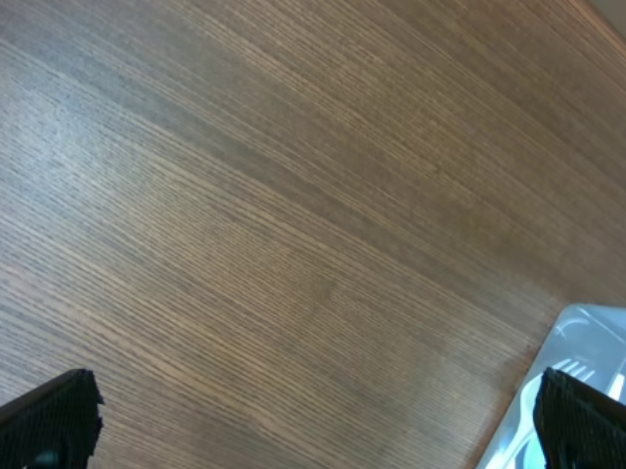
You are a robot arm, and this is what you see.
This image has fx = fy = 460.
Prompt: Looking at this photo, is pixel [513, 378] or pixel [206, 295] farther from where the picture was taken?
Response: pixel [513, 378]

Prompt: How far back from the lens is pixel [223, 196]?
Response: roughly 10.6 inches

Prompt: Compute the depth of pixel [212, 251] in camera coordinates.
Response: roughly 10.5 inches

